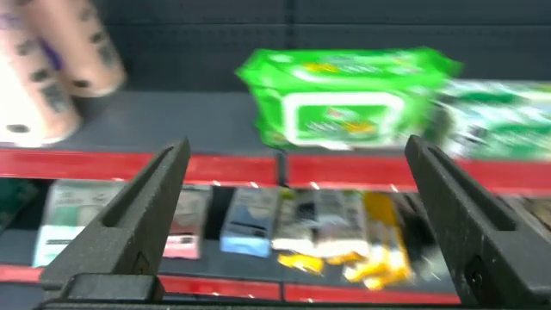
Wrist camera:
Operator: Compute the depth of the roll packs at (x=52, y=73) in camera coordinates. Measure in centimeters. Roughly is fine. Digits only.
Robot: 37
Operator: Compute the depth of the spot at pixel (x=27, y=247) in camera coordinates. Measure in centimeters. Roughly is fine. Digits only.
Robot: 71
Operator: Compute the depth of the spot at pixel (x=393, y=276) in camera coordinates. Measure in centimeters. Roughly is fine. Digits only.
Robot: 61
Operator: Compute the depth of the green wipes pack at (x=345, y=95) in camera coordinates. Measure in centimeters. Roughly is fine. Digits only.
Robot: 28
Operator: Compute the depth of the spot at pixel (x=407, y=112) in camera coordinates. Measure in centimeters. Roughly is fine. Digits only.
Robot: 29
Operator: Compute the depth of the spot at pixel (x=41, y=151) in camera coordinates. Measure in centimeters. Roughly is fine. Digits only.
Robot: 37
